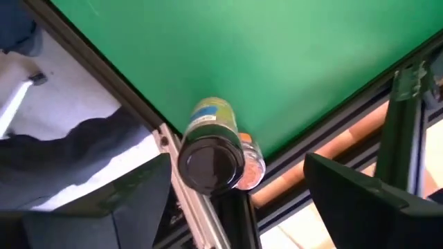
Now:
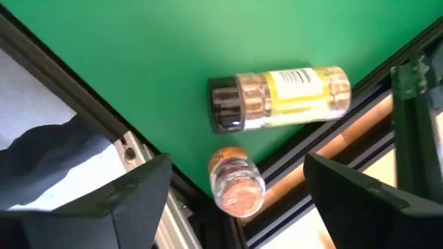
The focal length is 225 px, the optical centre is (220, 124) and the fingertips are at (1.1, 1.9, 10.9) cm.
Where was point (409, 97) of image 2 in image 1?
[403, 99]
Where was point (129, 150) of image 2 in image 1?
[163, 138]
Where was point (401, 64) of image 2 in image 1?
[405, 68]
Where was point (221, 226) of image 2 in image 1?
[235, 204]
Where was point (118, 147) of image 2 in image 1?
[155, 136]
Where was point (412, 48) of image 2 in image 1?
[418, 53]
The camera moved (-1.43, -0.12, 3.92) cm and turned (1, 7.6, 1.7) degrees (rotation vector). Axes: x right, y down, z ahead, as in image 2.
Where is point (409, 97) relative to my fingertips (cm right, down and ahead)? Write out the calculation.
Same point in image 1: (403, 99)
Lens distortion: small
Without the rotation = (403, 99) rotated by (-1, -7.6, -1.7) degrees = (357, 101)
Parallax in x = 357 - 409 = -52 px
Pixels from centre = 357 - 220 = 137 px
Depth = (focal length * move right - pixels from centre * move ahead) / parallax = (225 * (-1.43) - 137 * 3.92) / (-52) = (-321.75 - 537.04) / (-52) = -858.79 / (-52) = 16.5 cm
Right of the camera = (x - centre x) * depth / focal length = (409 - 220) * 16.5 / 225 = 13.9 cm
Down from the camera = (y - centre y) * depth / focal length = (97 - 124) * 16.5 / 225 = -2.0 cm
From the fingertips = (right, down, depth) - fingertips = (13.9, -2.0, 16.5) - (1.1, 1.9, 10.9) = (12.8, -3.9, 5.6) cm
Between the fingers? no
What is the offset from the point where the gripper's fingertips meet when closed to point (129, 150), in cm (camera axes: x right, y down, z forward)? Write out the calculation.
Same point in image 1: (163, 138)
Lens distortion: small
Without the rotation = (163, 138) rotated by (-1, -7.6, -1.7) degrees = (130, 145)
Parallax in y = 145 - 150 = -5 px, too small to triangulate
Depth: about 19.7 cm
Right of the camera = (x - centre x) * depth / focal length = (129 - 220) * 19.7 / 225 = -8.0 cm
Down from the camera = (y - centre y) * depth / focal length = (150 - 124) * 19.7 / 225 = 2.3 cm
From the fingertips = (right, down, depth) - fingertips = (-8.0, 2.3, 19.7) - (1.1, 1.9, 10.9) = (-9.1, 0.4, 8.8) cm
Between the fingers? no
